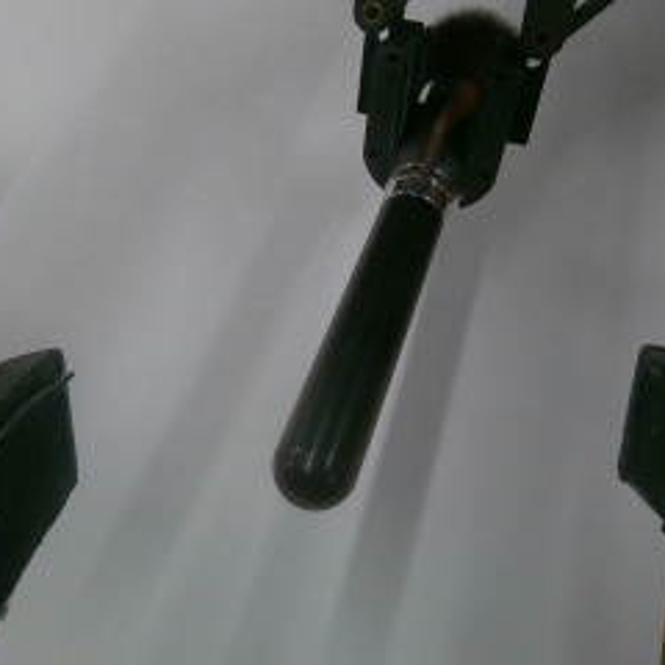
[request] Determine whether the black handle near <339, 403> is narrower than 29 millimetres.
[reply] yes
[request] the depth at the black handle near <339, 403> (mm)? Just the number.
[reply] 115
